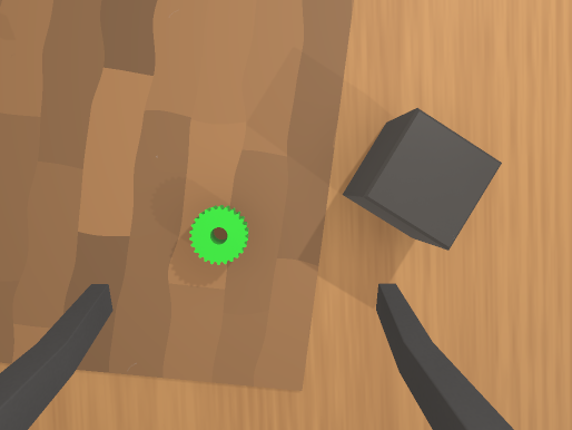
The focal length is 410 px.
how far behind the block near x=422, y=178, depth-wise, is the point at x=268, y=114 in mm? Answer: It's 42 millimetres deeper.
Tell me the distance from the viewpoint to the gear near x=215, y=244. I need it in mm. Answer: Roughly 237 millimetres.
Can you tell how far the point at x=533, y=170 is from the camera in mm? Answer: I'd estimate 273 millimetres.
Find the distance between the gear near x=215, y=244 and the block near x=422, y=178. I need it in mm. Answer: That's roughly 119 millimetres.
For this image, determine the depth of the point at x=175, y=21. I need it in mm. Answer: Somewhere near 247 millimetres.
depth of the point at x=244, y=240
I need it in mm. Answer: Somewhere near 238 millimetres.
